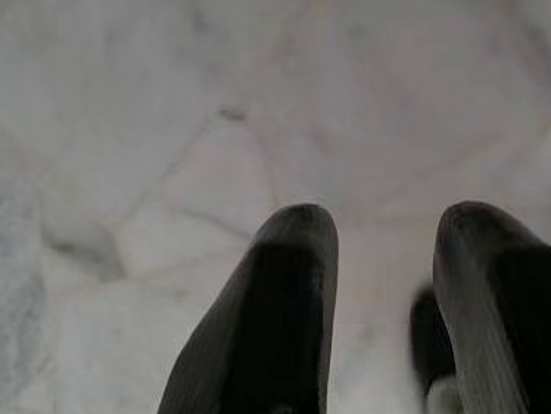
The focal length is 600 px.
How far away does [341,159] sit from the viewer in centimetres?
67.1

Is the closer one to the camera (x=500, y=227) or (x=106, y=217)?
(x=500, y=227)

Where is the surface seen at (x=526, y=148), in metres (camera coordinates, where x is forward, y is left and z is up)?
(0.630, -0.276, 0.064)

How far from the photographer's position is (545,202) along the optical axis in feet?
2.035

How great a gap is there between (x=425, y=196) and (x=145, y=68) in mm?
374

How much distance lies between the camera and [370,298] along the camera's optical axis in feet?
2.124

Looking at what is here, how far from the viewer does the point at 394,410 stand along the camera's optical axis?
0.625 metres

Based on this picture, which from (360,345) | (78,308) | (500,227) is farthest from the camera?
(78,308)

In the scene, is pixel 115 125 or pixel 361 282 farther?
pixel 115 125

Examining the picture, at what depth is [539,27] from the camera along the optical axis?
25.52 inches

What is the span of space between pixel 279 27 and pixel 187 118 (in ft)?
0.502

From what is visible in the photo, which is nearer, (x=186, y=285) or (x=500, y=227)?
(x=500, y=227)

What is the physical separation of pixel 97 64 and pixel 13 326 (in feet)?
1.082

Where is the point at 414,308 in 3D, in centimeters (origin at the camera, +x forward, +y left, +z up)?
(63.6, -15.0, -10.9)

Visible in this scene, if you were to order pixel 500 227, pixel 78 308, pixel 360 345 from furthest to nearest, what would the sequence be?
pixel 78 308
pixel 360 345
pixel 500 227

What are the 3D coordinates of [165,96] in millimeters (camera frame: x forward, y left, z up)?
(732, 130, 133)

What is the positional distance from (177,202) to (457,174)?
320 mm

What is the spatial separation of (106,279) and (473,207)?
2.200 feet

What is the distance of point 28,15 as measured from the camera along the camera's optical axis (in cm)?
83.8

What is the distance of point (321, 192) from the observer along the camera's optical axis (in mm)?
673

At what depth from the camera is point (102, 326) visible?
71.5 centimetres

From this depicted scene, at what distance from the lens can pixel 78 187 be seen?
740 millimetres

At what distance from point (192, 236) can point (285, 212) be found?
61.7cm
